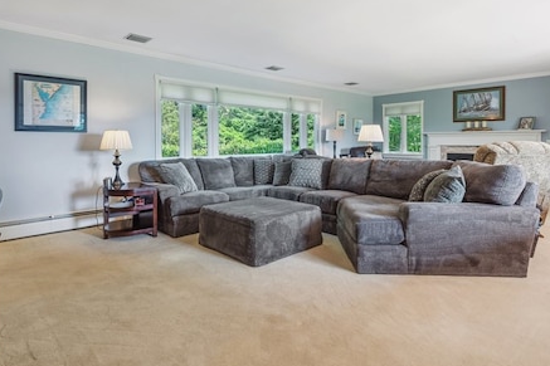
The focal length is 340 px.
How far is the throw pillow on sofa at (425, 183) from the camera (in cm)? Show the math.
Edges: (435, 170), (411, 201)
Actual size: about 37.3 cm
Apparent size = sqrt((435 - 411)^2 + (201 - 170)^2) = 39 px
Distance = focal length * actual size / apparent size = 340 * 37.3 / 39 = 325.2 cm
